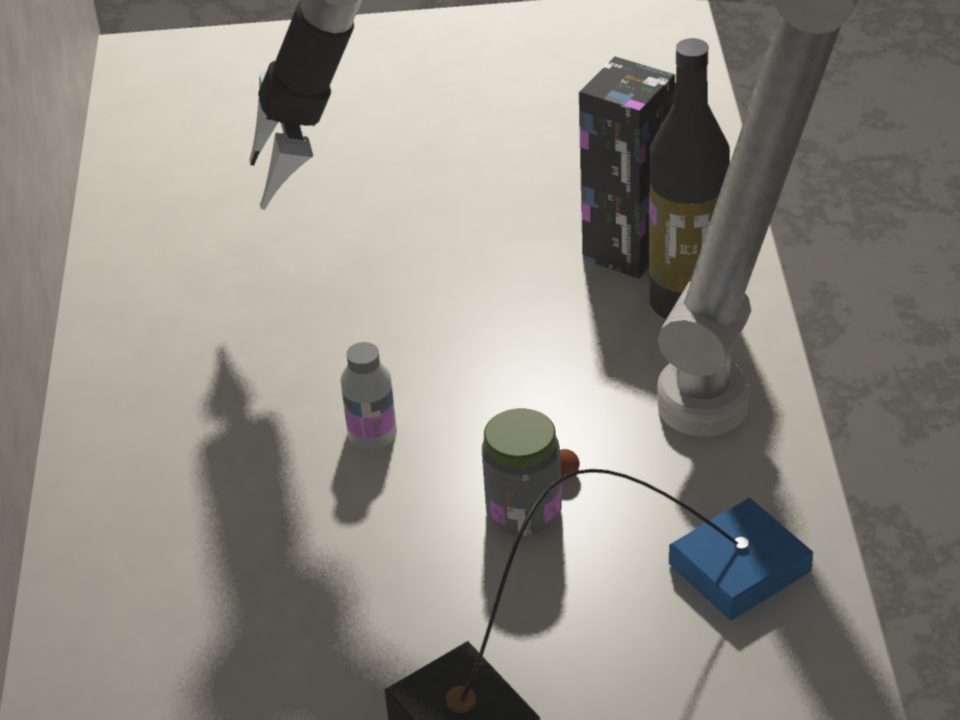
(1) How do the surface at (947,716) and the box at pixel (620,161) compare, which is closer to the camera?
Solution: box at pixel (620,161)
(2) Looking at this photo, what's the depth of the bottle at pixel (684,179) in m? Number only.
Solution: 1.88
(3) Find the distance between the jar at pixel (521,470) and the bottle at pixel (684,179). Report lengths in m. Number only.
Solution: 0.34
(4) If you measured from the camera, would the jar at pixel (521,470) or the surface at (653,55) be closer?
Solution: jar at pixel (521,470)
